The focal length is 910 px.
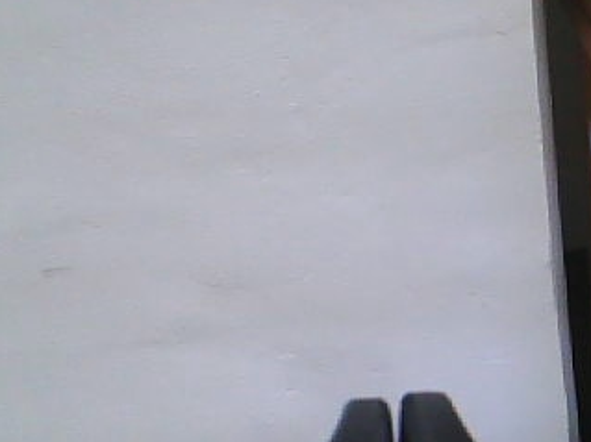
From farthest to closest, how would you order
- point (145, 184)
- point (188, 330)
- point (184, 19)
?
point (188, 330) → point (145, 184) → point (184, 19)

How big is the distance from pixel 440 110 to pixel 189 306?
0.994 feet

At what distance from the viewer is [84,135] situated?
0.800 meters

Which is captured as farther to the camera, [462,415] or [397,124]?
[462,415]

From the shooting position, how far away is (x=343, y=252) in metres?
0.837

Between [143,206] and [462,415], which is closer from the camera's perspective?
[143,206]

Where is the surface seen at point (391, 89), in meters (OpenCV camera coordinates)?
(0.079, -0.108, 0.755)

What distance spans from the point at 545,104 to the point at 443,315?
0.229 metres

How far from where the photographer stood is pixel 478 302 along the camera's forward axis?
85.2 centimetres

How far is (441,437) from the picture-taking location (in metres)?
0.103

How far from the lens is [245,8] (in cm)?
73.3

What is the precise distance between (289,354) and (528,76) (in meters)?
0.354

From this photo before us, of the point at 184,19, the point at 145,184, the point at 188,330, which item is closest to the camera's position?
the point at 184,19

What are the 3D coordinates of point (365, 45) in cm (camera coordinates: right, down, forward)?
(5.7, -14.1, 73.8)

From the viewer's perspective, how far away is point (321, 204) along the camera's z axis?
81.4 cm

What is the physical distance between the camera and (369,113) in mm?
768

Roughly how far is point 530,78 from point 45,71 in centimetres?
39.3

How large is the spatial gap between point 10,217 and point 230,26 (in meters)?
0.270

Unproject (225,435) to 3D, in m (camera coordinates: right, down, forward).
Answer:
(-0.071, 0.220, 0.957)

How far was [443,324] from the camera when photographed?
868 mm

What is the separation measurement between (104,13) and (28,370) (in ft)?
1.236

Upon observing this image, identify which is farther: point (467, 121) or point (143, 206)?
point (143, 206)

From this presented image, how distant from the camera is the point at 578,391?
1179 millimetres
